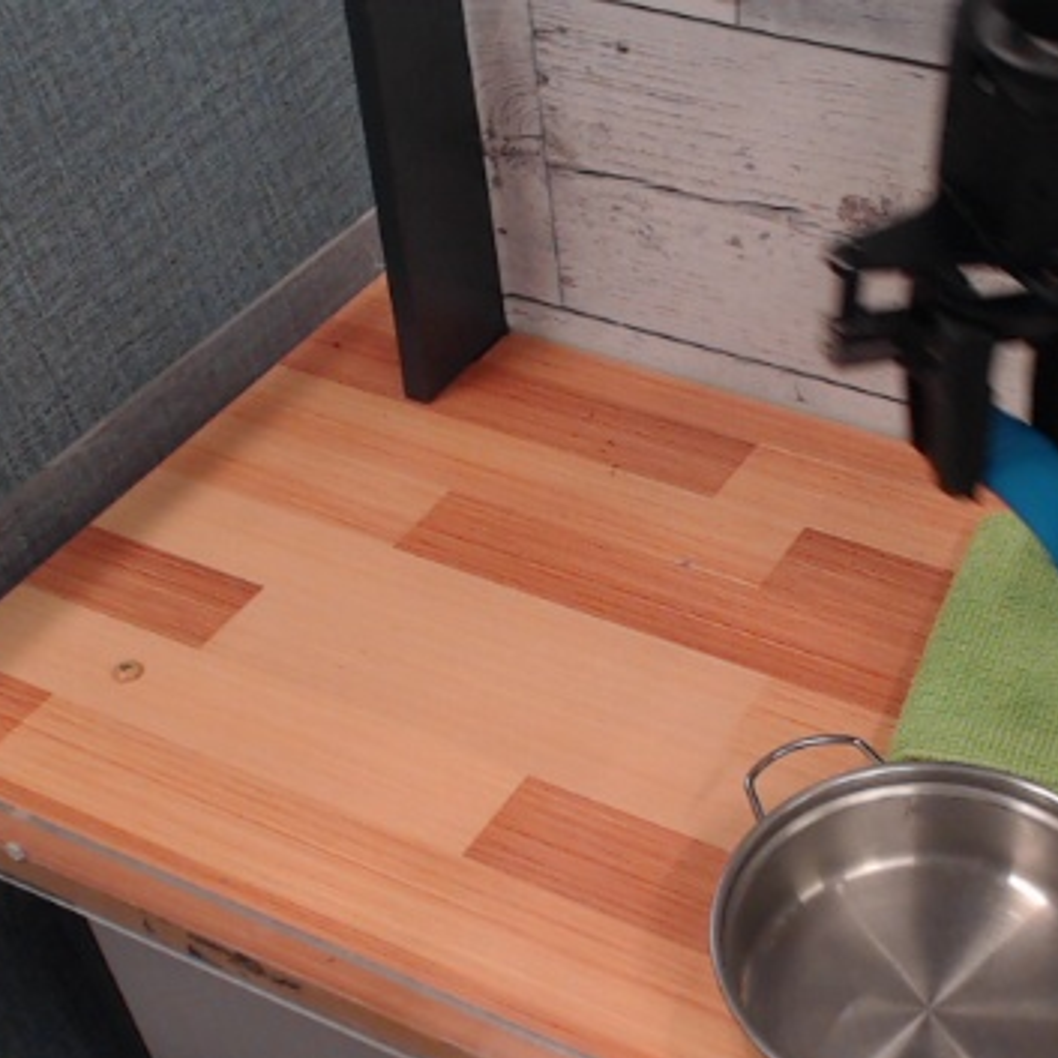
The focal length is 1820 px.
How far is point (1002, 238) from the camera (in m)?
0.413
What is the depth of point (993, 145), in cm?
40.9
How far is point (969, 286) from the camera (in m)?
0.424
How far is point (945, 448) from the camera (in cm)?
44.4
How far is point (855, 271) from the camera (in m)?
0.415
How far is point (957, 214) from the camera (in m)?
0.427
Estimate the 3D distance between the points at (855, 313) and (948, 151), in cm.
4.8
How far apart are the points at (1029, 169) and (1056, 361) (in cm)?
6.9
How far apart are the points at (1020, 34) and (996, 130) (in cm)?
2.3
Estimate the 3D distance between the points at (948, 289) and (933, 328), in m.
0.010
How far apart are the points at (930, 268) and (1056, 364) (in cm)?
5.0
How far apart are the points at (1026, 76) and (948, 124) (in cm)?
4.8
